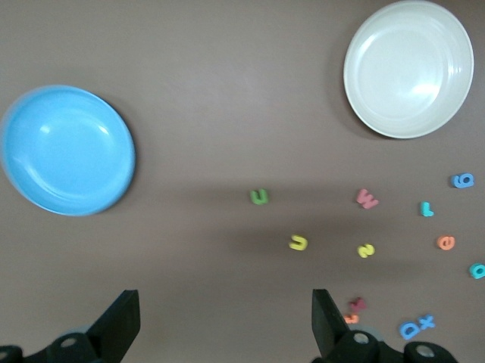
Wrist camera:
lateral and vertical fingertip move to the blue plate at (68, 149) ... 11in left and 4in up
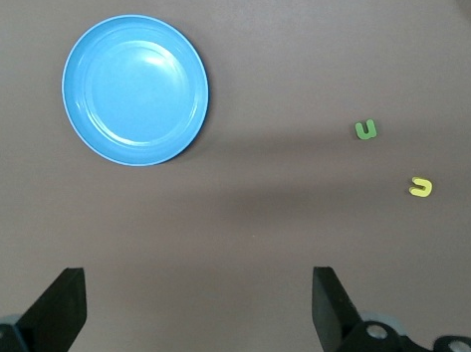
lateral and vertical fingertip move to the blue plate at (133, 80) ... 4in left and 4in up
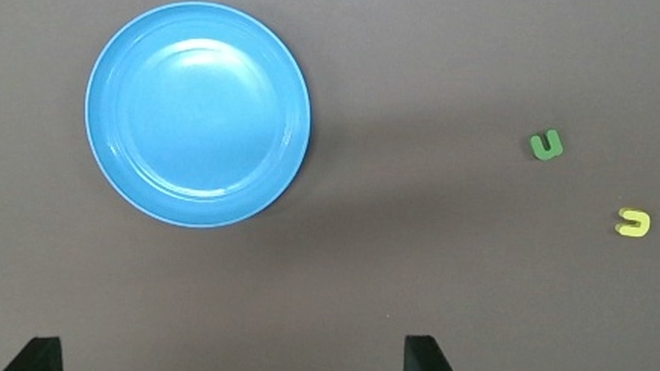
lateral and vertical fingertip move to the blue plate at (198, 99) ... 2in left and 2in up
